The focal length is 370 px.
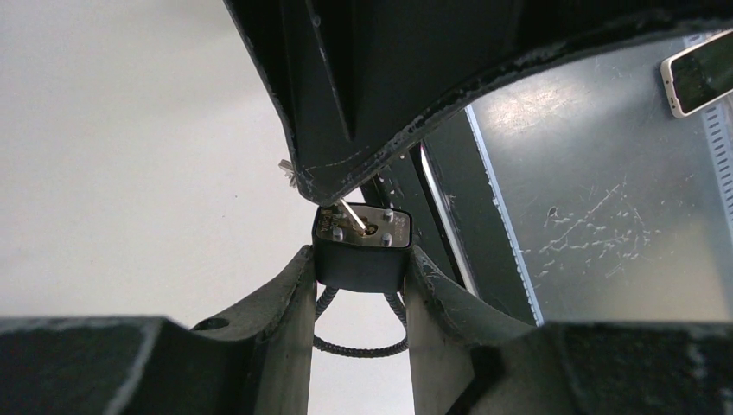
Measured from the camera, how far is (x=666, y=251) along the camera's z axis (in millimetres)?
504

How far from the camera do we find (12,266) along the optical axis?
0.310 metres

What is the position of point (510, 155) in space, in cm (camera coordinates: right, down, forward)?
(16.3, -6.1, 42.9)

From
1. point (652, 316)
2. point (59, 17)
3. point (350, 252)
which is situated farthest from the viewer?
point (652, 316)

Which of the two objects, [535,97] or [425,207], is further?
[535,97]

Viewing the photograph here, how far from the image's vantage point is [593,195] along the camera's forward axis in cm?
46.5

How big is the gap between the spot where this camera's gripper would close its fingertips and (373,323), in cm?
27.3

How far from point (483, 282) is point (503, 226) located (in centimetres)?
6.9

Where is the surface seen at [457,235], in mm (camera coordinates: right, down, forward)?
(99, 31, 417)

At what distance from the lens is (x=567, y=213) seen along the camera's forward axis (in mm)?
455

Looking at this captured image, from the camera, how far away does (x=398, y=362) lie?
0.410m

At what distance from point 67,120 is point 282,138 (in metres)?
0.179

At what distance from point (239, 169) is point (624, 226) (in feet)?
1.572

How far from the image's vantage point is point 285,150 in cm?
36.5

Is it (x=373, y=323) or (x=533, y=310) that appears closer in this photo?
(x=373, y=323)

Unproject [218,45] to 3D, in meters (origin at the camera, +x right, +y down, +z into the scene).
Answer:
(-0.140, -0.151, 0.343)

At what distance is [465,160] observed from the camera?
0.412 m

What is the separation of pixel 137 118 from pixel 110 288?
15.4 cm

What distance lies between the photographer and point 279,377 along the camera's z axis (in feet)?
0.242

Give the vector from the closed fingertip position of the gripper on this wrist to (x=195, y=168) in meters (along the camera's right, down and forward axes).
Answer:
(-0.158, -0.055, 0.194)

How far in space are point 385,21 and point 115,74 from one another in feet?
1.135

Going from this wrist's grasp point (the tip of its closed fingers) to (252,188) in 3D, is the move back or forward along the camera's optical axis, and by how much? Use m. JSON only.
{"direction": "forward", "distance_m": 0.209}

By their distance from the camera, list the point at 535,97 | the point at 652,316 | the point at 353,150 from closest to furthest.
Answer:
the point at 353,150 < the point at 535,97 < the point at 652,316

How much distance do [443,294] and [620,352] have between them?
2.47 inches

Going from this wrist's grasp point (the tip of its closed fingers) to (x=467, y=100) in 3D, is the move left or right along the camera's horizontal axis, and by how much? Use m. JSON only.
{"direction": "right", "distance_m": 0.019}

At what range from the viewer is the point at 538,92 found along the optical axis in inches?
17.14
